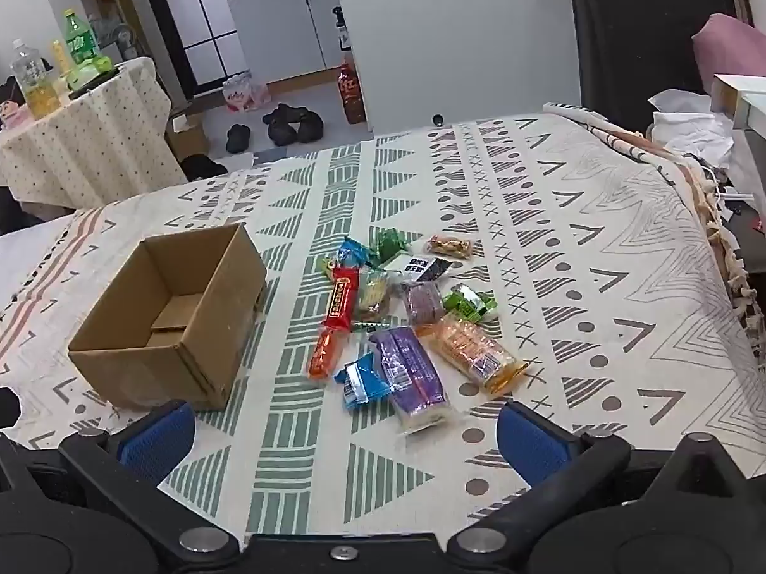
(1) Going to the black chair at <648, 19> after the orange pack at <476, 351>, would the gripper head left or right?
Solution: Right.
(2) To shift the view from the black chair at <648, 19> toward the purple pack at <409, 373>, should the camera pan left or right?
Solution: Left.
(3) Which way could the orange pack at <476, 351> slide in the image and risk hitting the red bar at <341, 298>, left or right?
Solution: Left.
